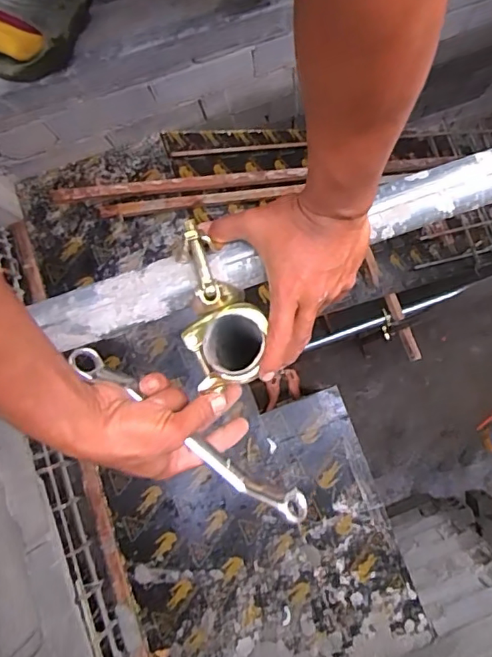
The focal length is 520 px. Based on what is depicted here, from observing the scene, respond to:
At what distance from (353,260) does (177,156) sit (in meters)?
2.298

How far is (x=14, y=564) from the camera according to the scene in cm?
192.7

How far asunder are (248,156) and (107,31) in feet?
7.922

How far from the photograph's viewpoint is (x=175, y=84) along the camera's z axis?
2184 mm

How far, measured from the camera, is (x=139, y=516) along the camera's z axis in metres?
2.398

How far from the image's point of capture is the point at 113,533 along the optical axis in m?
2.453

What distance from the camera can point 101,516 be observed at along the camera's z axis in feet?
8.006

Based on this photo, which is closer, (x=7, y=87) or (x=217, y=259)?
(x=217, y=259)

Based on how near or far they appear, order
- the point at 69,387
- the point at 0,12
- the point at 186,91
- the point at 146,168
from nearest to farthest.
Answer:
the point at 69,387 → the point at 0,12 → the point at 186,91 → the point at 146,168

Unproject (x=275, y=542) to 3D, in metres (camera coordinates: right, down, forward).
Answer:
(0.135, 0.901, 2.339)

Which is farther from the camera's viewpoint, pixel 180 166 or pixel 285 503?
pixel 180 166

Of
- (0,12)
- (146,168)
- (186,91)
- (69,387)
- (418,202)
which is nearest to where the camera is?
(69,387)

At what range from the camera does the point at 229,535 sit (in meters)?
2.356

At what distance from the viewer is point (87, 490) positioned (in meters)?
2.438

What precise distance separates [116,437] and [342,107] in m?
0.275

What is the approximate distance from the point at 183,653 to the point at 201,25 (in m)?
2.540

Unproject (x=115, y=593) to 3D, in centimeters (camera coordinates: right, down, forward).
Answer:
(-55.8, 113.9, 247.5)

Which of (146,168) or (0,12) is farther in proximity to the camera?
(146,168)

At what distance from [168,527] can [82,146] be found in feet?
5.777

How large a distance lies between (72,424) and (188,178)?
7.488ft

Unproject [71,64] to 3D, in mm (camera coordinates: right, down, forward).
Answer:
(-169, -258, 500)

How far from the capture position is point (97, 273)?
7.956 ft

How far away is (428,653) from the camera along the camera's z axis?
2199mm
